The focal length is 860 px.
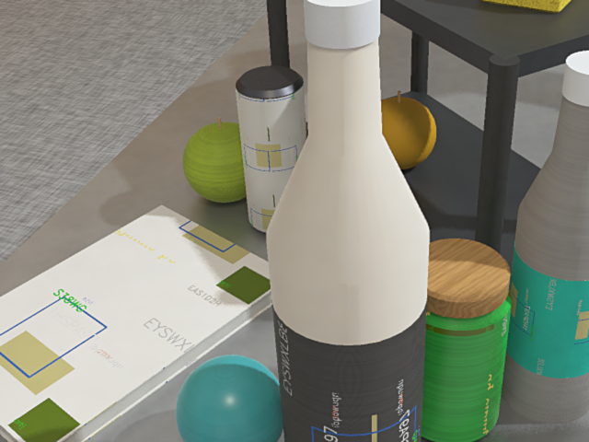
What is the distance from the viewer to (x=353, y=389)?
405mm

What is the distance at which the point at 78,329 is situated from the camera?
0.615 metres

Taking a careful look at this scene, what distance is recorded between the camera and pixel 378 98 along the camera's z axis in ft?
1.161

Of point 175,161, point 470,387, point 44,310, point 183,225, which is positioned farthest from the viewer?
point 175,161

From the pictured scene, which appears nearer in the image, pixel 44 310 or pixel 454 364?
pixel 454 364

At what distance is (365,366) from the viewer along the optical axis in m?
0.397

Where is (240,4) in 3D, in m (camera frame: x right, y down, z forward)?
(-0.181, -0.730, 2.888)

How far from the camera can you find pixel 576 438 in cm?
52.7

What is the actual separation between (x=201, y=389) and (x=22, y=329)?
0.625 feet

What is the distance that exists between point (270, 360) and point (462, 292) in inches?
7.15

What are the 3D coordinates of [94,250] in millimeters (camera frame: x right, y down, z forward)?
(-162, 23, 693)

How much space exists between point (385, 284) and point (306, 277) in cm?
3.4

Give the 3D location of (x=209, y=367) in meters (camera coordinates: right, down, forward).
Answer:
(-0.050, 0.086, 0.503)

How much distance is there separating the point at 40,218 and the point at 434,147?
4.217 feet

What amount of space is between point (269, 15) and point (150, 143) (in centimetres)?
18.7

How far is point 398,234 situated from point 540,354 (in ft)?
0.610

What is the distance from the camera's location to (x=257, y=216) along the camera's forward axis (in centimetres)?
71.2

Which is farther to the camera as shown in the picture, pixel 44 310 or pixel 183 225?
pixel 183 225

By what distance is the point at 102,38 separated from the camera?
2.708 meters

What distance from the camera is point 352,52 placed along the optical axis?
33.4 cm

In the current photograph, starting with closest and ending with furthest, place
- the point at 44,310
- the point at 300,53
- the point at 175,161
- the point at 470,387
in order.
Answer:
1. the point at 470,387
2. the point at 44,310
3. the point at 175,161
4. the point at 300,53

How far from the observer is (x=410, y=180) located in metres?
0.752

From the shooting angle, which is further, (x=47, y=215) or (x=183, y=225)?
(x=47, y=215)
